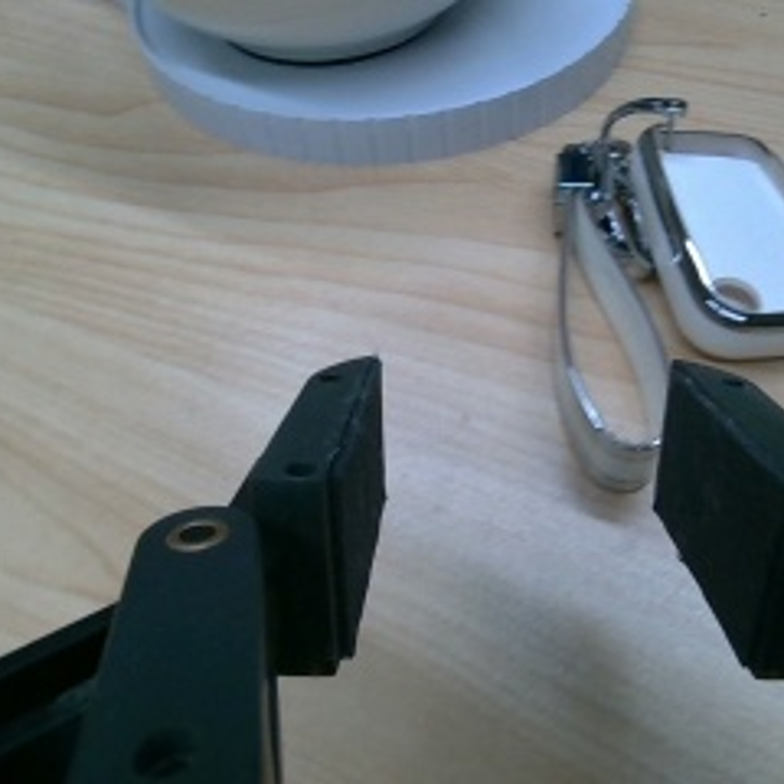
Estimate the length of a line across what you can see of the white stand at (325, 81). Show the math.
True size ~ 13.4 cm
Opposite edges: (158, 81), (602, 81)
Apparent size = 602 - 158 = 444 px
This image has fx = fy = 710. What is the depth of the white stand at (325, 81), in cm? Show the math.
Depth = focal length * true size / apparent size = 710 * 13.4 / 444 = 21.4 cm
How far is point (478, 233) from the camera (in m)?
0.187
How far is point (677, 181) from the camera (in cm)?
17.5
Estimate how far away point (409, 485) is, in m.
0.147
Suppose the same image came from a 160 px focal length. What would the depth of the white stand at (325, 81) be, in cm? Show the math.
Depth = focal length * true size / apparent size = 160 * 13.4 / 444 = 4.8 cm
